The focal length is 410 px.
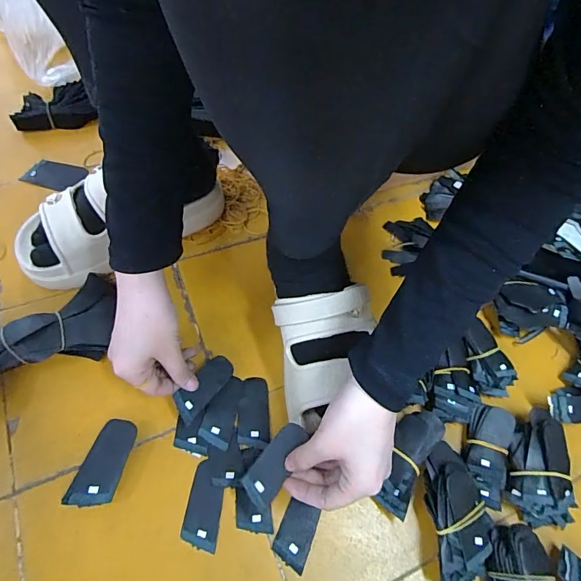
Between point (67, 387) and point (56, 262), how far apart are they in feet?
0.445

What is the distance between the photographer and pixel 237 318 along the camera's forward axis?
483mm

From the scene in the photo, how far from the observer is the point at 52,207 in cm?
45.6

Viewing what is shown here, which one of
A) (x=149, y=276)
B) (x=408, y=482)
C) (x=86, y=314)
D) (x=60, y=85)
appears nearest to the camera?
(x=149, y=276)

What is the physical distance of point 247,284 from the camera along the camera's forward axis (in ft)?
1.669

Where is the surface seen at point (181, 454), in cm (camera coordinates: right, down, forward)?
(-10.8, 16.2, 40.3)

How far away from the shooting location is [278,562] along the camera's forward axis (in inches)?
14.20

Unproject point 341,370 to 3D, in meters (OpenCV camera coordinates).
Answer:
(0.047, 0.074, 0.376)

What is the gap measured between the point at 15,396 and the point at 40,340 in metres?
0.062

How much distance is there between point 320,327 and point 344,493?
0.145 metres

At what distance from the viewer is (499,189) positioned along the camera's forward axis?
281 millimetres

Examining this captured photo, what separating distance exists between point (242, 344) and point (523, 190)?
314 mm

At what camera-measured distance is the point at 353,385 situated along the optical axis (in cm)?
30.5

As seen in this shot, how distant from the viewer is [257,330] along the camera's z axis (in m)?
0.476

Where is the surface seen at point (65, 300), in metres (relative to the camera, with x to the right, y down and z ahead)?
(-0.252, 0.012, 0.457)

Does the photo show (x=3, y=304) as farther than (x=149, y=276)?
Yes

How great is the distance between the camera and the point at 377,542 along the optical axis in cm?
37.7

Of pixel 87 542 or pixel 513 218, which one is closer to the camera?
pixel 513 218

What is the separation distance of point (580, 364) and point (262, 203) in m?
0.439

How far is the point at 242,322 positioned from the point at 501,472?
312 millimetres

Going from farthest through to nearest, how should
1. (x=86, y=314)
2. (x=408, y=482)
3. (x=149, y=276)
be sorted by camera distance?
(x=86, y=314), (x=408, y=482), (x=149, y=276)

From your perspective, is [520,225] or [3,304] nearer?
[520,225]

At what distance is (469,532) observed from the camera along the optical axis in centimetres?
36.2
